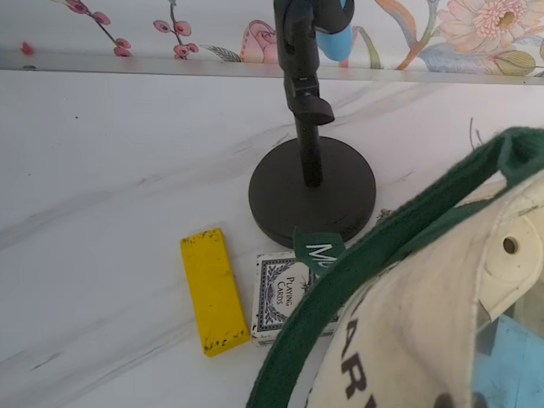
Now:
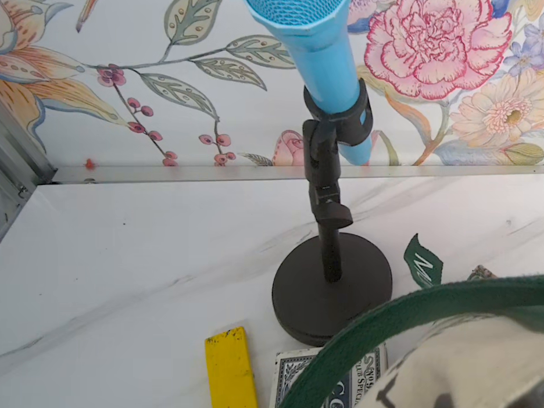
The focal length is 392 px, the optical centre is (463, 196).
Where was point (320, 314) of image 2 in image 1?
[301, 218]
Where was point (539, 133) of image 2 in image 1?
[532, 40]
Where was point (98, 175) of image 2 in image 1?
[38, 62]
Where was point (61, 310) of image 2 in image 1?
[17, 207]
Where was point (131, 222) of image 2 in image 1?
[84, 116]
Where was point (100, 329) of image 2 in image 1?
[64, 227]
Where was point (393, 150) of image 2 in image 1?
[374, 51]
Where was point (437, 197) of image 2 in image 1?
[422, 104]
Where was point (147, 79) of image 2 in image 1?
out of view
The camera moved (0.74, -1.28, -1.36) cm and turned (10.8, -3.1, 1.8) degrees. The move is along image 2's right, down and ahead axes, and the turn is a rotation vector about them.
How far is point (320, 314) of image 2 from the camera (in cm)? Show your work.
Match in image 1: (301, 218)
Lens distortion: small, but non-square pixels can throw off triangulation
Estimated depth ≈ 35.0 cm
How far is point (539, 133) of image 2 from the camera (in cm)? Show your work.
Match in image 1: (532, 40)
Lens distortion: small, but non-square pixels can throw off triangulation
Estimated depth ≈ 52.9 cm
